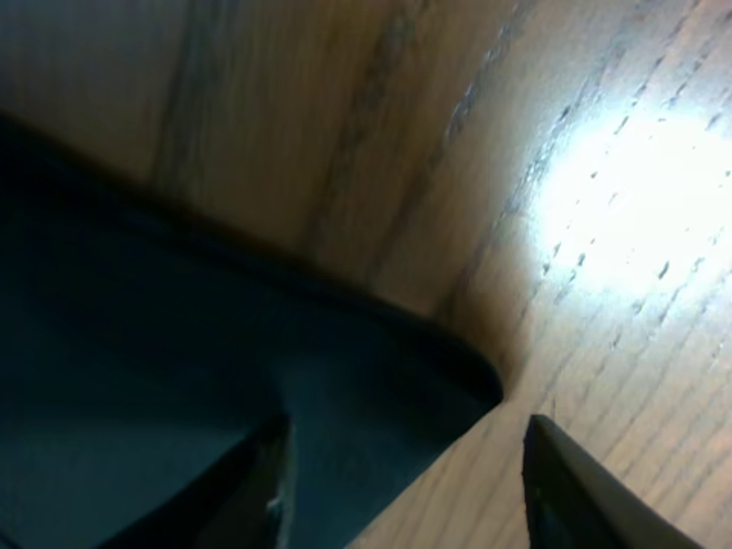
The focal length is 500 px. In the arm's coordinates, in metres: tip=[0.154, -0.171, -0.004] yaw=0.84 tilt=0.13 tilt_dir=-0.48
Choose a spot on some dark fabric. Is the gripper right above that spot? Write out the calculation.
Dark fabric: pixel (125, 337)
Spot straight below the gripper: (408, 417)
Gap right in the picture ≈ -0.050 m
Gap up in the picture ≈ 0.023 m
Picture right, in the arm's axes = (cos(yaw), sin(yaw)) = (cos(0.84), sin(0.84)) = (0.667, 0.745)
Picture up, in the arm's axes = (-sin(yaw), cos(yaw)) = (-0.745, 0.667)
Move = gap right × picture right + gap up × picture up = -0.050 × (0.667, 0.745) + 0.023 × (-0.745, 0.667) = (-0.050, -0.022) m
Goal = tip + move = (0.154, -0.171) + (-0.050, -0.022) = (0.104, -0.193) m
Distance to move = √((-0.050)² + (-0.022)²) = 0.055 m
Lined up (within 0.02 m)? 0.055 ≥ 0.02, so no
